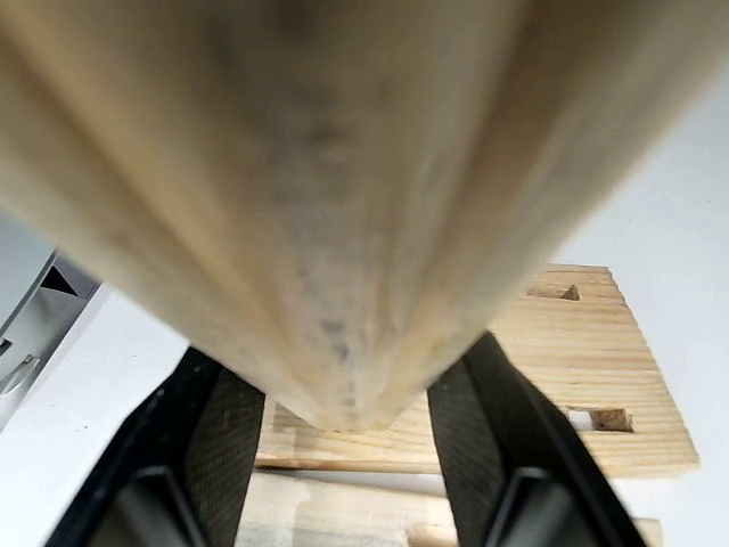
How far is the point at [573, 401] from the point at [393, 112], in centimeters? Round it. -> 17
How far is the point at [79, 305] from the point at [215, 397], in centimeters? Round it. -> 22
How far is the point at [112, 32] from the point at [431, 65], in centimeters? Round it. -> 3
What distance separates the point at [431, 65] from the camera, in centimeters? Round it. -> 4
Work out how far the point at [393, 112] is from the camera's viewpoint. [centimeters] Round it. -> 4
What is the distance between the camera and the point at [79, 305], in centimeters? Round it. -> 22
In this photo, does the point at [112, 32] lie less than 8 centimeters from the point the shot was taken from? (yes/no) -> Yes.
In this photo, does the point at [277, 527] lie less than 10 centimeters from the point the shot was taken from? (yes/no) -> No.
